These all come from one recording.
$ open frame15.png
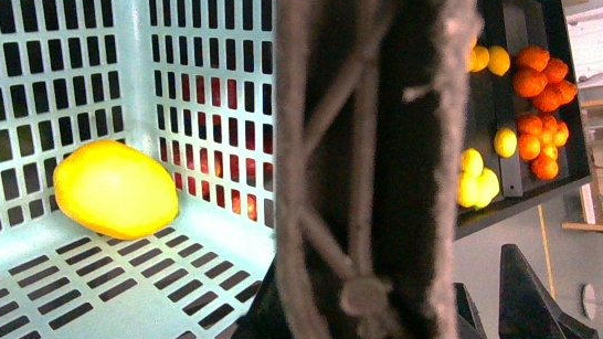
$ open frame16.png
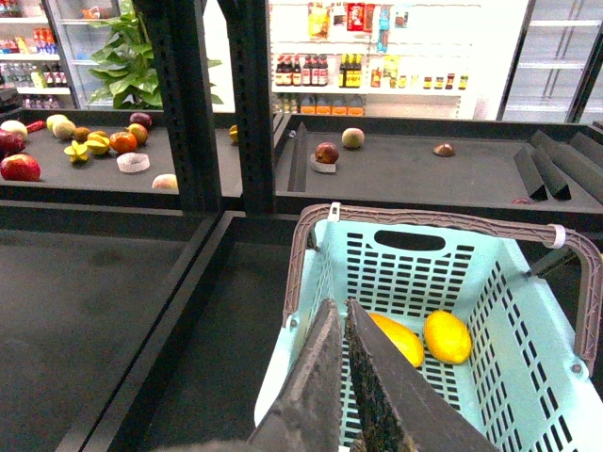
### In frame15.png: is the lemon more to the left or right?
Left.

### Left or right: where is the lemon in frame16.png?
Right.

